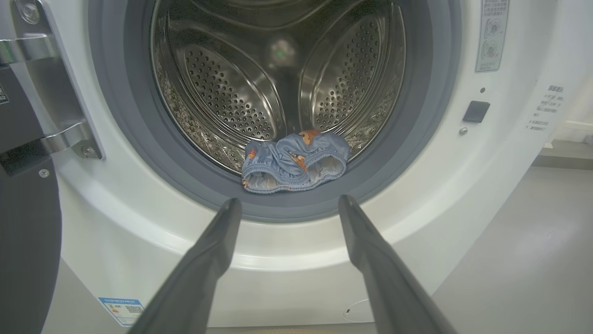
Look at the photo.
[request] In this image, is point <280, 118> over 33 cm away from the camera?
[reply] Yep
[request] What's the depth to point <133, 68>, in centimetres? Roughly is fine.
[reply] 19 cm.
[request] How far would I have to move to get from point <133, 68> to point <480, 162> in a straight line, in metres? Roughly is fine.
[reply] It comes to 0.36 m.
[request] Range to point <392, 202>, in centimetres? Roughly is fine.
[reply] About 29 cm.
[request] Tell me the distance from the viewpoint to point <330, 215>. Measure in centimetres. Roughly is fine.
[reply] 30 cm from the camera.
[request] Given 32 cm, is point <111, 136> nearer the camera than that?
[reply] Yep
